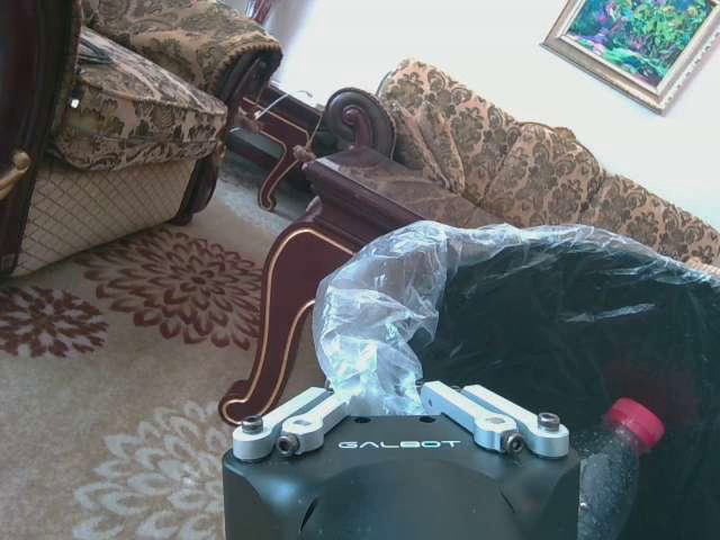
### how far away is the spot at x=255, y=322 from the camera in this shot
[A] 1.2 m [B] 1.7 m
A

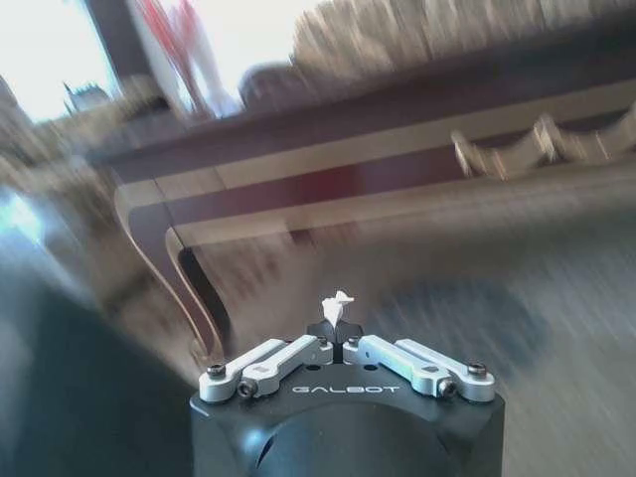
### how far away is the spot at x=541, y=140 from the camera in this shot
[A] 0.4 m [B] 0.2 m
A

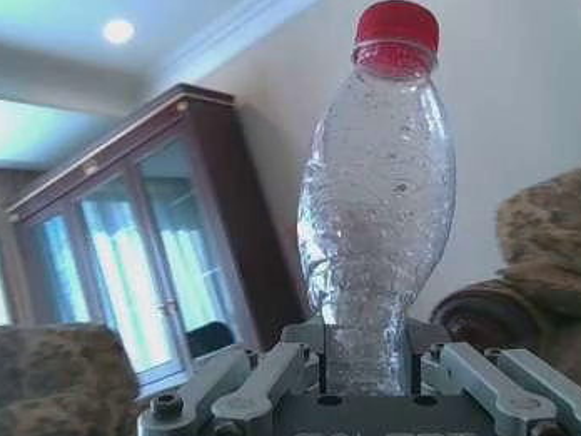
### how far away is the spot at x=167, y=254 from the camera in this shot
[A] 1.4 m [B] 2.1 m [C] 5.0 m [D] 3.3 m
D

